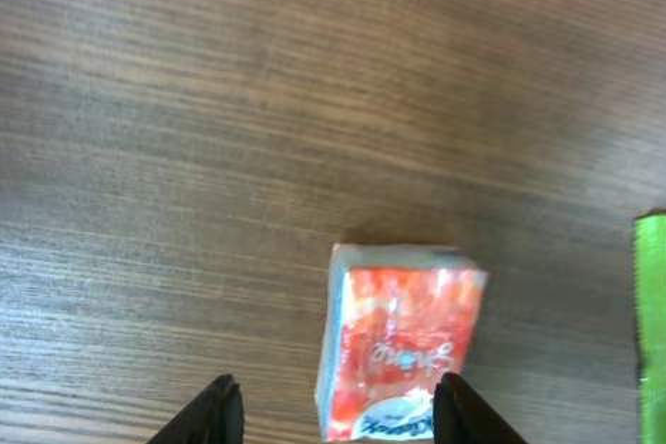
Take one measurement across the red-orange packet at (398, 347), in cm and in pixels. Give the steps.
Real span ≈ 7.3 cm
Opposite edges: (388, 439), (411, 245)
Apparent span = √((411 - 388)² + (439 - 245)²) = 195 px
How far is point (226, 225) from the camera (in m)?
0.171
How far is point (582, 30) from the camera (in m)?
0.162
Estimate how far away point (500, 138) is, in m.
0.171
